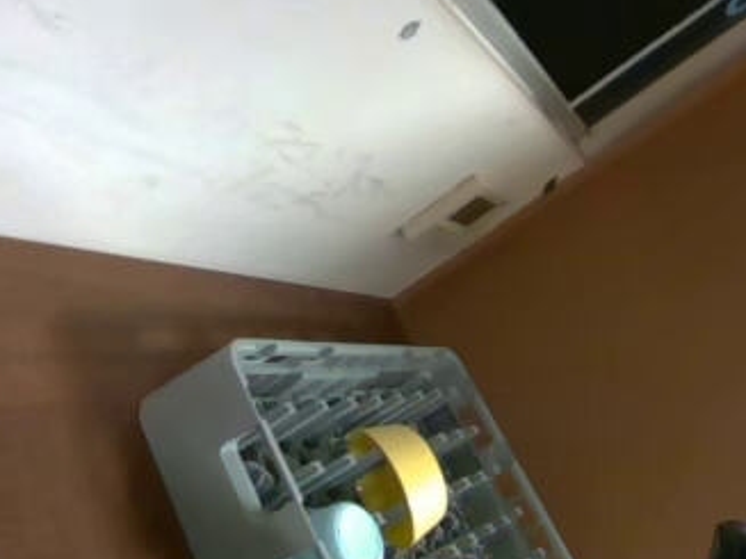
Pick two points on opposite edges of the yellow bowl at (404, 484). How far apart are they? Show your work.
Real size ~ 10.3 cm
Edge pixels: (378, 427), (422, 535)
Size in the image = sqrt((422 - 378)**2 + (535 - 427)**2) = 117 px
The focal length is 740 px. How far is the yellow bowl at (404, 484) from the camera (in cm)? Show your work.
Depth = focal length * real size / size in the image = 740 * 10.3 / 117 = 65.1 cm
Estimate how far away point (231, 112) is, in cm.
58.8
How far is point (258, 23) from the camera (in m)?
0.52
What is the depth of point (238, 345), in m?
0.58
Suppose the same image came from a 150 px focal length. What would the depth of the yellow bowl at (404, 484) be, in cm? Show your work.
Depth = focal length * real size / size in the image = 150 * 10.3 / 117 = 13.2 cm
